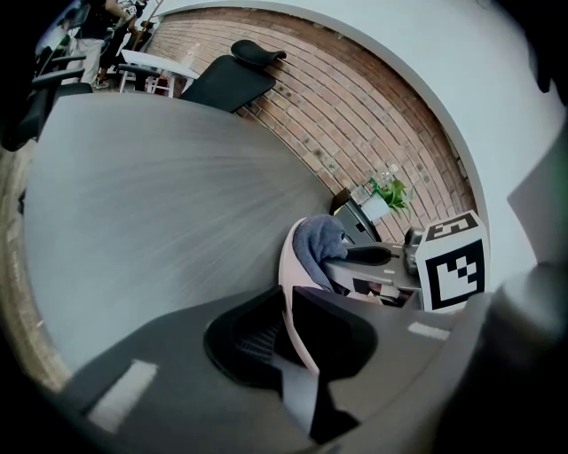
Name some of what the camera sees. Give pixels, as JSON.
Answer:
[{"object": "plate", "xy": [287, 266]}, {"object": "bench", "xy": [160, 205]}]

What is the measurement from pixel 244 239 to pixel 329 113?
28.84 inches

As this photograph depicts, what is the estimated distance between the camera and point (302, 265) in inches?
6.59

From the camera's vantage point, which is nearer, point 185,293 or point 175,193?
point 185,293

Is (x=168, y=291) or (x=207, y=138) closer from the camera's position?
(x=168, y=291)

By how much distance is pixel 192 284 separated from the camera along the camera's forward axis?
8.8cm

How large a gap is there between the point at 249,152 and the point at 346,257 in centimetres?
31.6

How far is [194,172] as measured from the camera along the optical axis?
0.501ft

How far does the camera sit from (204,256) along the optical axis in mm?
108

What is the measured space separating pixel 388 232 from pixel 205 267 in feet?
2.809

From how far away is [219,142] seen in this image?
23.9cm

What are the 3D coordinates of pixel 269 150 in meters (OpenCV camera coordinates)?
(-0.054, -0.245, 0.418)

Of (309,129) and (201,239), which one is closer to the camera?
(201,239)

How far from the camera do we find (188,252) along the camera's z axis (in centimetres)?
10.0

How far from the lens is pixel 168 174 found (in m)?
0.122

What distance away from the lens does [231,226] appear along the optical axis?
14.8 cm

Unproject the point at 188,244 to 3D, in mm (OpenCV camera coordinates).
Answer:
(-87, 19, 104)
